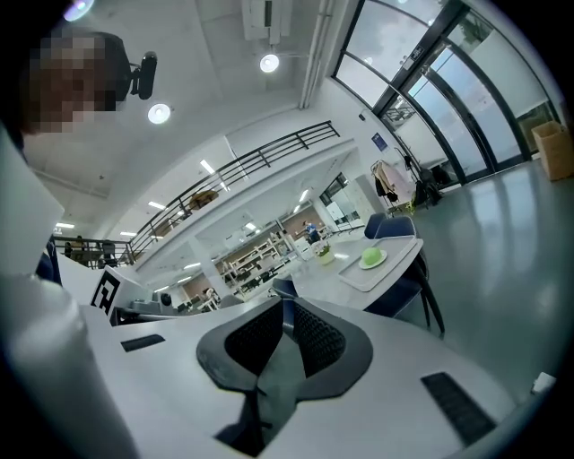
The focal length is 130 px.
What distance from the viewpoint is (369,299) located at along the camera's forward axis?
40.6cm

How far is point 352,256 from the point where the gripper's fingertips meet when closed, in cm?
90.1

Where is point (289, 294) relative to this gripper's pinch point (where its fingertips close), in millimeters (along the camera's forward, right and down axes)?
(917, 19, 427)

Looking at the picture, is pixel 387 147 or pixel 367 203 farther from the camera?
pixel 367 203

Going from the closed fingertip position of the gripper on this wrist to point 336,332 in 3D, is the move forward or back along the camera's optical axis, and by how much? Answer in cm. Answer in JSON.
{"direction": "back", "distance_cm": 4.7}

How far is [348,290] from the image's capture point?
531 mm

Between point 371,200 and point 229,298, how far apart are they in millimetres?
4482

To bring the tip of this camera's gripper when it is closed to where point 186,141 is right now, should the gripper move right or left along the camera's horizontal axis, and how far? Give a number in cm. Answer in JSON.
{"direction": "left", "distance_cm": 289.5}

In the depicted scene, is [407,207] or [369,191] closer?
[407,207]

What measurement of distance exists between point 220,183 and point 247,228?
1927 mm

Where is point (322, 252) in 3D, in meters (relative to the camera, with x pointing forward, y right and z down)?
(1.027, 0.268, 0.143)

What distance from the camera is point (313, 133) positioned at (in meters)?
3.564

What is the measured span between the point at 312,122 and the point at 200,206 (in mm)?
4315

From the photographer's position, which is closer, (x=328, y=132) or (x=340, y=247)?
(x=340, y=247)

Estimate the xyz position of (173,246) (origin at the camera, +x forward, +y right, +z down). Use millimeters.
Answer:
(2971, -3014, 344)

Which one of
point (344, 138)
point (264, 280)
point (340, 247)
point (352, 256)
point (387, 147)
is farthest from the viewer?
point (264, 280)

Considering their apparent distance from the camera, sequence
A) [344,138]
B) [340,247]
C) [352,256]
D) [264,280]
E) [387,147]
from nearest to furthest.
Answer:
1. [352,256]
2. [340,247]
3. [387,147]
4. [344,138]
5. [264,280]

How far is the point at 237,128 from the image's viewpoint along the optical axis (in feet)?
11.506

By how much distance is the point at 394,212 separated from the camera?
3.230 m

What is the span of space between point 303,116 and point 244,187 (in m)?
3.238

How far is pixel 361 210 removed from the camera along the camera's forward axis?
4.243 meters

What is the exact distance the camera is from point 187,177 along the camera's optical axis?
4.308 meters

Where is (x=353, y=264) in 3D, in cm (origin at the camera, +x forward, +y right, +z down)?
(71.3, 37.2, 17.5)

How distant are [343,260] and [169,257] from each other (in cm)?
463.8

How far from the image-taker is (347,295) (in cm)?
50.6

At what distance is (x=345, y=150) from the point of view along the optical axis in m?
3.427

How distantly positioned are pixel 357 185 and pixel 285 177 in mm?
2305
